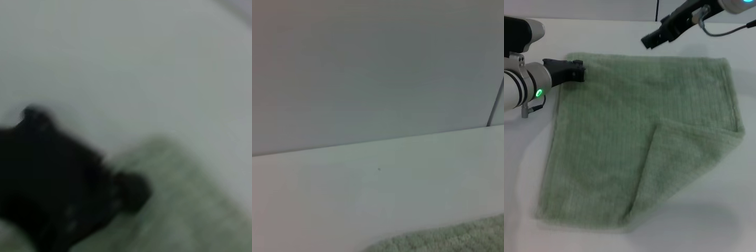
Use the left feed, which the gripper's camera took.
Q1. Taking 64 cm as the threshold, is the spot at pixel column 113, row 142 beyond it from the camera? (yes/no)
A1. no

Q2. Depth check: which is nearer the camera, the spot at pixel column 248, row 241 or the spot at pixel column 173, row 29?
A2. the spot at pixel column 248, row 241

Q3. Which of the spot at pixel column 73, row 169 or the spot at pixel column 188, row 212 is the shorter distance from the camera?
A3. the spot at pixel column 73, row 169

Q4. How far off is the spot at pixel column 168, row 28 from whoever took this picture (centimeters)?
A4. 49.8 cm

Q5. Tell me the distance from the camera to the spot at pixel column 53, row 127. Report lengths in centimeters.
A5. 33.8 cm

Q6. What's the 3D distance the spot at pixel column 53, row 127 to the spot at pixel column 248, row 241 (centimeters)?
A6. 13.0 cm

